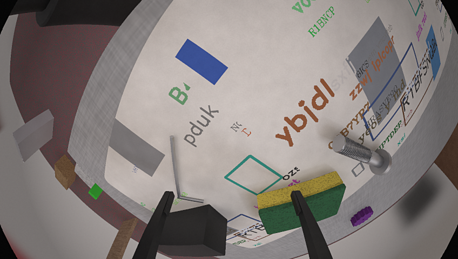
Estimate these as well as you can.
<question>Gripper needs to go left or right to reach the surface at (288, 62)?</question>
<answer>Right</answer>
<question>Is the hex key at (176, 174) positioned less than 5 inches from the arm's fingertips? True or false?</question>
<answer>True</answer>
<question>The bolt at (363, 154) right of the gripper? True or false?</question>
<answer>True</answer>
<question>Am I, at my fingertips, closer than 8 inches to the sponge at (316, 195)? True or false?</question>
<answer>True</answer>
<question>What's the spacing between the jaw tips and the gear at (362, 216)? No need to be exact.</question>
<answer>11 inches</answer>
